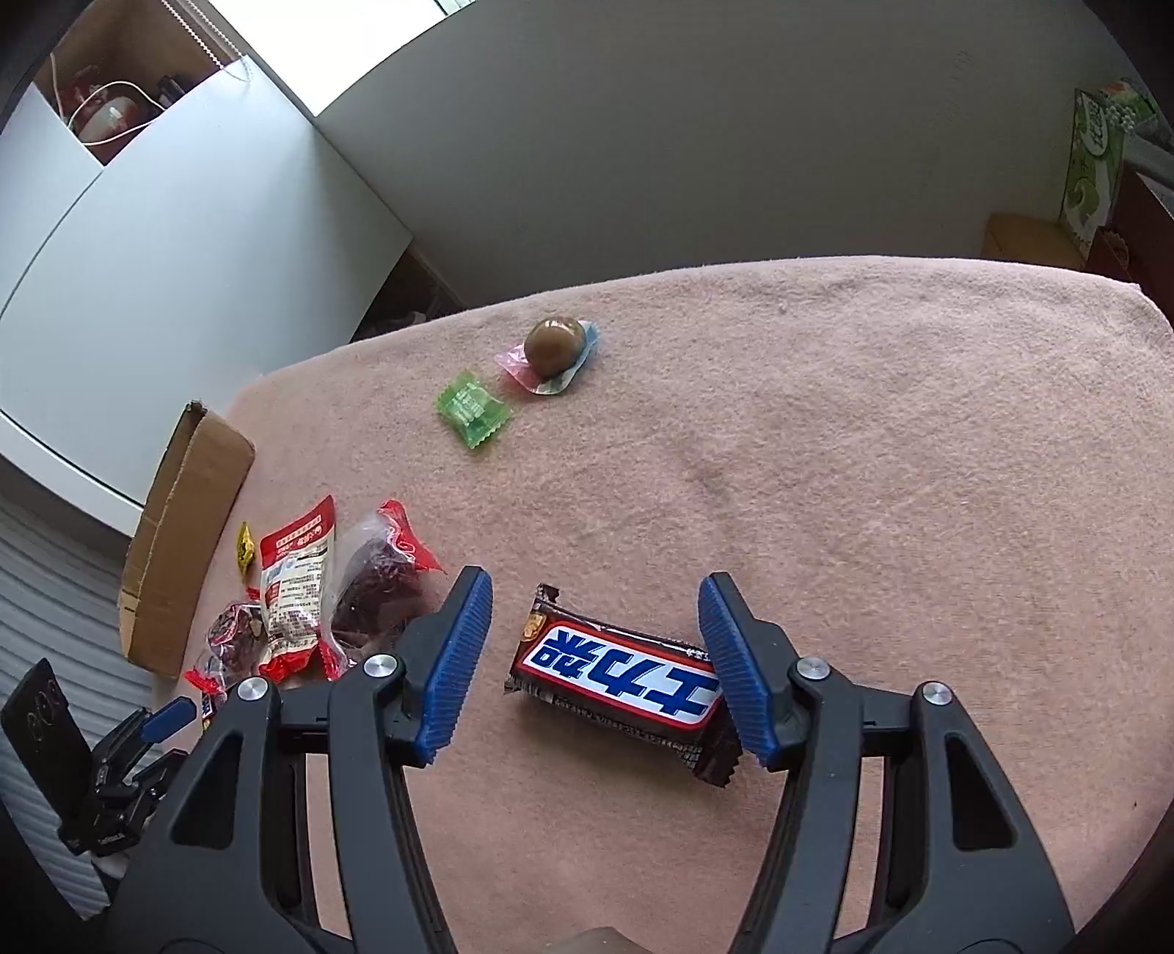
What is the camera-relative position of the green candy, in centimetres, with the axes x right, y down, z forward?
[-5.7, -2.7, 20.2]
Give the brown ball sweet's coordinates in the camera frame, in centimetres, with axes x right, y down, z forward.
[-1.6, -4.9, 18.2]
